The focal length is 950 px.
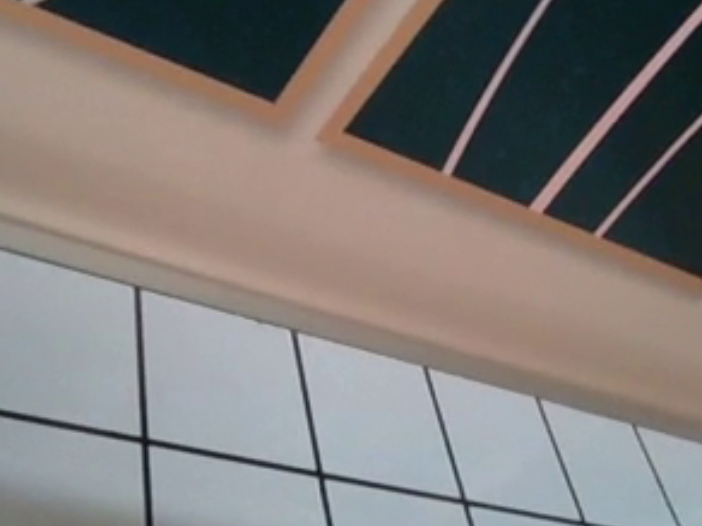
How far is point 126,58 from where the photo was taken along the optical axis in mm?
456

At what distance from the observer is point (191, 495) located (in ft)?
1.442

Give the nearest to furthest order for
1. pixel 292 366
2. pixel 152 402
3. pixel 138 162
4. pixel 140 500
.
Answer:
pixel 140 500 < pixel 152 402 < pixel 138 162 < pixel 292 366

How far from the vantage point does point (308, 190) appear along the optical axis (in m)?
0.539

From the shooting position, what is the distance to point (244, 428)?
48.7 cm

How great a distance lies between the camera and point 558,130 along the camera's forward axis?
21.44 inches

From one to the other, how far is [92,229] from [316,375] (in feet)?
0.493

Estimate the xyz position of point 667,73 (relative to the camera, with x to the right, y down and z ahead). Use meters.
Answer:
(0.173, -0.104, 0.529)

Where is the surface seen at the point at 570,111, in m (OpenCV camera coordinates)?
(0.122, -0.084, 0.536)

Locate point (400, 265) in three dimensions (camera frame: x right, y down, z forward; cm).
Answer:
(3.0, 0.2, 59.9)

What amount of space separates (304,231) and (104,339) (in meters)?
0.143

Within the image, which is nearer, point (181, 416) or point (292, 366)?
point (181, 416)

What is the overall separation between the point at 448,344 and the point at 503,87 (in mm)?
200

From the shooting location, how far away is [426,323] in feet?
2.095

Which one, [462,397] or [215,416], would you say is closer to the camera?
[215,416]

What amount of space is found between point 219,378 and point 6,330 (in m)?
0.114

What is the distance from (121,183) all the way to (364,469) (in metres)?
0.203

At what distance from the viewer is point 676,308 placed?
0.690 m

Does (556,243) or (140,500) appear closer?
(140,500)

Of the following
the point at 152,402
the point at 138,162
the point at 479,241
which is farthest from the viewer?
the point at 479,241

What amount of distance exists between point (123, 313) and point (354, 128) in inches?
6.19

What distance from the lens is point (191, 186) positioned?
0.518 metres

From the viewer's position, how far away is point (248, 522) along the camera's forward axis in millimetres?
448
